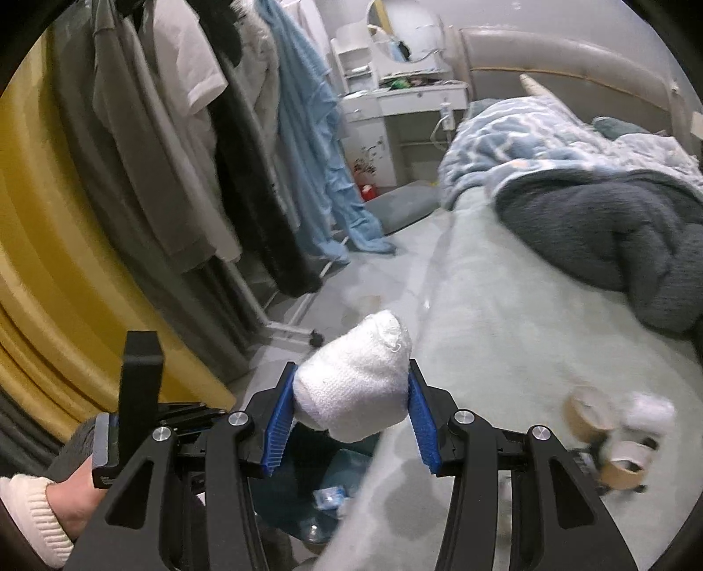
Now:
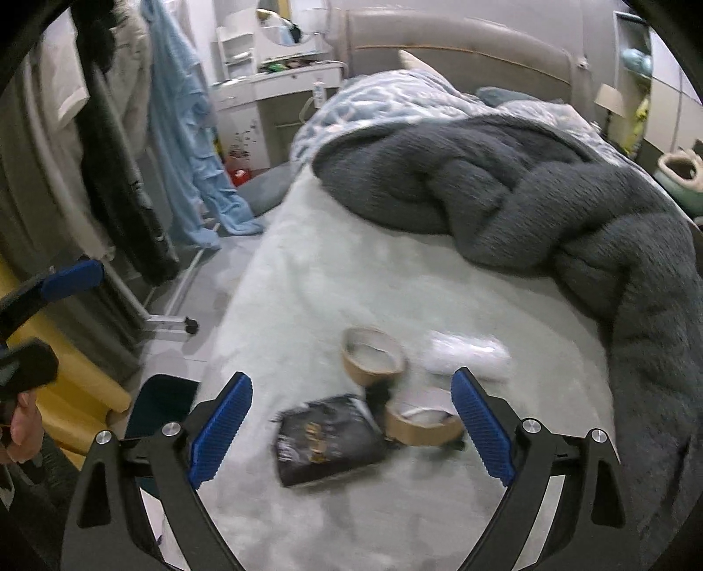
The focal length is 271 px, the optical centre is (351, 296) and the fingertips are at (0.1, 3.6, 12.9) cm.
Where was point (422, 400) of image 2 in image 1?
[618, 452]
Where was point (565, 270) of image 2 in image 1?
[701, 336]
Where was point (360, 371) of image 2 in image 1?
[589, 428]
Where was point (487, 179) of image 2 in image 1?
[661, 244]
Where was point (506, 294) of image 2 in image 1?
[664, 355]
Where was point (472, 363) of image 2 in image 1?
[657, 420]
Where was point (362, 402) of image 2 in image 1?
[589, 456]
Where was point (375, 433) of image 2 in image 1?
[595, 482]
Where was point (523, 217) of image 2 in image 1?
[688, 286]
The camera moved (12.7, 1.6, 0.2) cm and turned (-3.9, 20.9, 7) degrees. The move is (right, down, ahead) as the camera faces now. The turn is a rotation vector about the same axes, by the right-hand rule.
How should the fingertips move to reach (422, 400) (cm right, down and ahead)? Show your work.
Same point in image 1: (618, 452)
Lens distortion: too large to triangulate
Depth by eye ≈ 18.8 cm
Right of the camera ≈ 5.4 cm
Down from the camera ≈ 7.9 cm
Offset = (right, down, depth) − fingertips = (5.4, 7.9, 18.8) − (0.1, 3.6, 12.9) = (5.3, 4.3, 5.9) cm
Between the fingers? no
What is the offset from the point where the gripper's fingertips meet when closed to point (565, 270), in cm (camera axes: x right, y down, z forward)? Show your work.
Same point in image 1: (701, 336)
Lens distortion: too large to triangulate
Depth by eye ≈ 22.1 cm
Right of the camera ≈ 23.0 cm
Down from the camera ≈ -2.7 cm
Offset = (right, down, depth) − fingertips = (23.0, -2.7, 22.1) − (0.1, 3.6, 12.9) = (22.9, -6.3, 9.2) cm
Between the fingers? no
